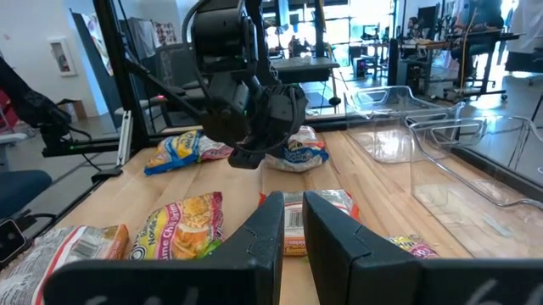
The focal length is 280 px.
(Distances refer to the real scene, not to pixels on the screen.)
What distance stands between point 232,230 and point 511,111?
4.153 metres

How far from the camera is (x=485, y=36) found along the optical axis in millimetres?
3603

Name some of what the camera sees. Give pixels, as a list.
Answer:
- orange-white packet (296, 215)

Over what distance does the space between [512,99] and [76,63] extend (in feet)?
20.548

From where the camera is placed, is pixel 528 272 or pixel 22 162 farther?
pixel 22 162

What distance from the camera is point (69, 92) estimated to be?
432.8cm

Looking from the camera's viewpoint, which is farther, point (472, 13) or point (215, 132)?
point (472, 13)

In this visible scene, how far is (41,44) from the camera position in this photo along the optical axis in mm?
3991

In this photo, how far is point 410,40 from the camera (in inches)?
159.24

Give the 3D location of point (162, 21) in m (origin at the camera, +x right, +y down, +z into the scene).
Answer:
(-1.671, -2.068, 4.267)

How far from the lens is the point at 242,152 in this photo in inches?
16.78

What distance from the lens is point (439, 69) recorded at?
405.4 centimetres

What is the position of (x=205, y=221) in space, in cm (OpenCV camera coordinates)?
(-7.8, 8.0, 33.3)

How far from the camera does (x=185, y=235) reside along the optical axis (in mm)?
313

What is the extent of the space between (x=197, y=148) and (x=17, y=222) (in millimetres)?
328

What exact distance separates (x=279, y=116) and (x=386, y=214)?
0.209 meters

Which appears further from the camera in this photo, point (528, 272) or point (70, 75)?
point (70, 75)

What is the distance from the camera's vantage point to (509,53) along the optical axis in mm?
3907
